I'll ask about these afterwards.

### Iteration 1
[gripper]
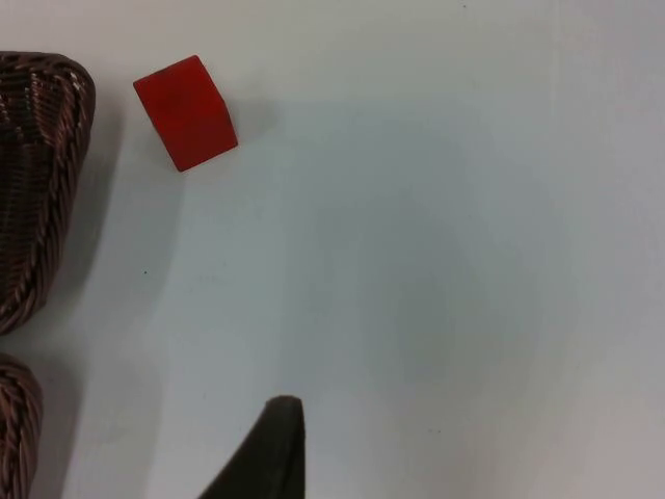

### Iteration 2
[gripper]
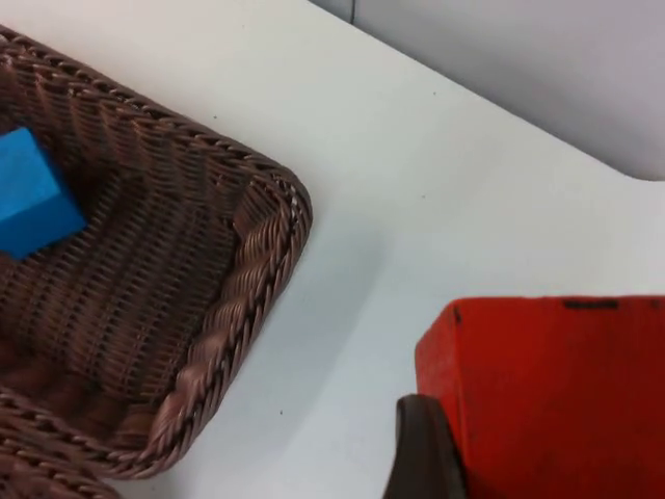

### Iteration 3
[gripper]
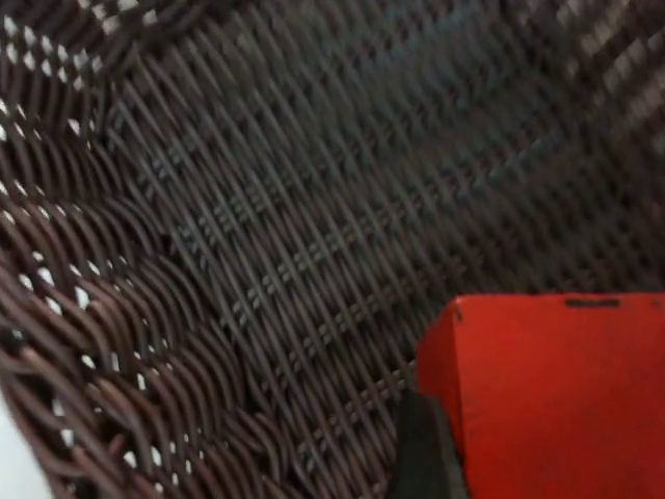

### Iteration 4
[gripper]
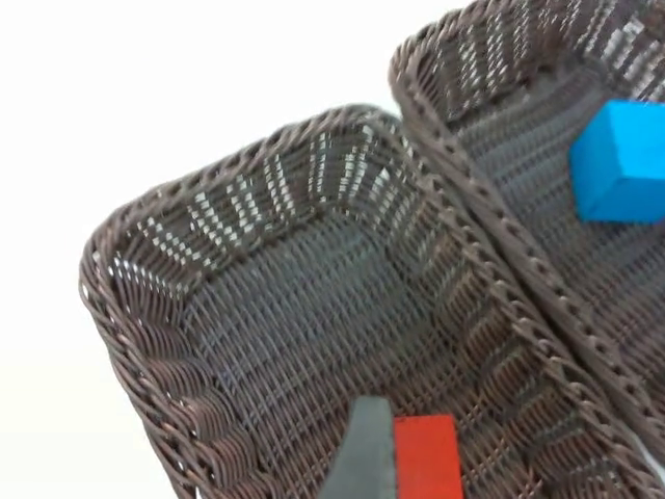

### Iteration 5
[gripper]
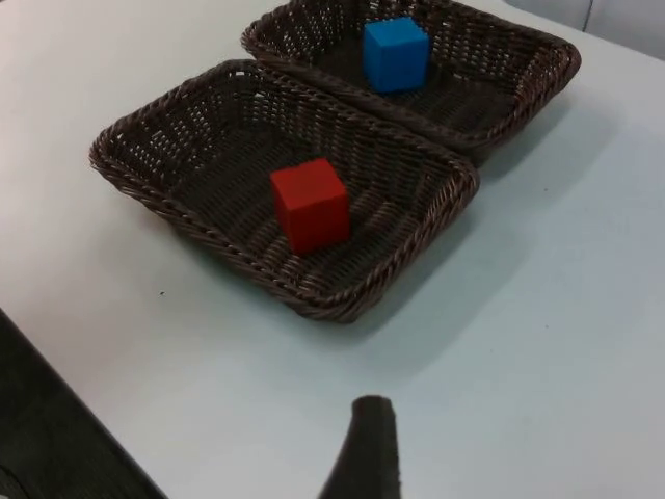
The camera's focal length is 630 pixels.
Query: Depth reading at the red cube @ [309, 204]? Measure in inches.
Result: 18.7
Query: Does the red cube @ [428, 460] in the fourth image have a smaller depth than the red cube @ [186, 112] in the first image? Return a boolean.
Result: True
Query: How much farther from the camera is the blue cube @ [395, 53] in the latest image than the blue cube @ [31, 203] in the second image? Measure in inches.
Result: 9.9
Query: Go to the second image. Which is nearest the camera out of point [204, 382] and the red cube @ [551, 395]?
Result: red cube @ [551, 395]
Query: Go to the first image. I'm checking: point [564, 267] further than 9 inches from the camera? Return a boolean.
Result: True
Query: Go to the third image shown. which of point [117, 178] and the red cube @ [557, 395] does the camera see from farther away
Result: point [117, 178]
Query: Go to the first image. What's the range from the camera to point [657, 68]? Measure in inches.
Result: 19.2
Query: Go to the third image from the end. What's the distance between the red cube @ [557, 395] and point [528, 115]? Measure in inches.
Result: 4.6
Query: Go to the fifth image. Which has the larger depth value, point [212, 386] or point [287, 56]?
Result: point [287, 56]
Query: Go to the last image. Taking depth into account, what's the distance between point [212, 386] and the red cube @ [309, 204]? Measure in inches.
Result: 5.9
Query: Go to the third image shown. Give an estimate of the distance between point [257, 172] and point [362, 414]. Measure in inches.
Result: 3.0
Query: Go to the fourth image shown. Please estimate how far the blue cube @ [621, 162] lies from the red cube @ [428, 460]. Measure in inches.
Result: 7.4
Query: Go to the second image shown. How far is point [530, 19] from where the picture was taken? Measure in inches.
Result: 16.3
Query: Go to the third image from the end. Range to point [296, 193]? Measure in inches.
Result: 7.3
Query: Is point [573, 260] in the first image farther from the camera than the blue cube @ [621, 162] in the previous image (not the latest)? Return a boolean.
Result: True
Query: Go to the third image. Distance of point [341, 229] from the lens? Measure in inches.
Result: 7.3
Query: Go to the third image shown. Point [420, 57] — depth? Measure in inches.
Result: 7.6
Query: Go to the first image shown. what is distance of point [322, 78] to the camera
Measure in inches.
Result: 19.4
